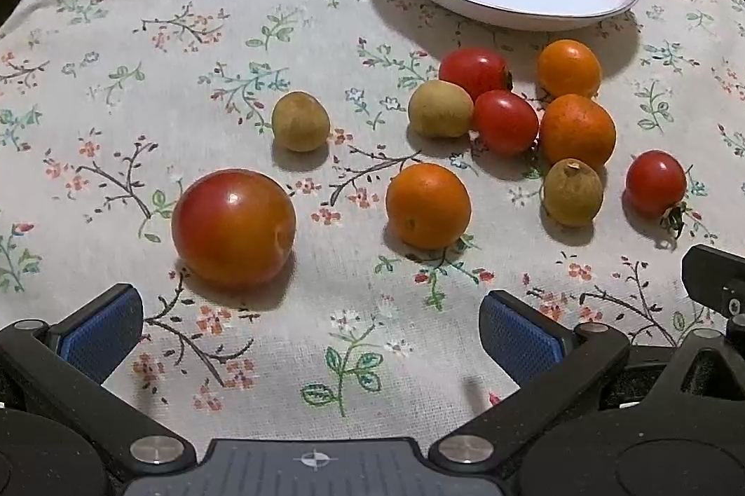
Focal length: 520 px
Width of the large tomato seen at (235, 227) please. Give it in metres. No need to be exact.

0.04 m

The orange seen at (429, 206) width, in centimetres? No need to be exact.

3 cm

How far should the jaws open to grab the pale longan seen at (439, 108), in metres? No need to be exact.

0.03 m

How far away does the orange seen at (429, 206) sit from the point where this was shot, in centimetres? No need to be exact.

18 cm

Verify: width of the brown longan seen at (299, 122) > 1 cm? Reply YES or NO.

YES

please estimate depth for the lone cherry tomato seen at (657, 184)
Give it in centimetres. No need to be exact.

19 cm

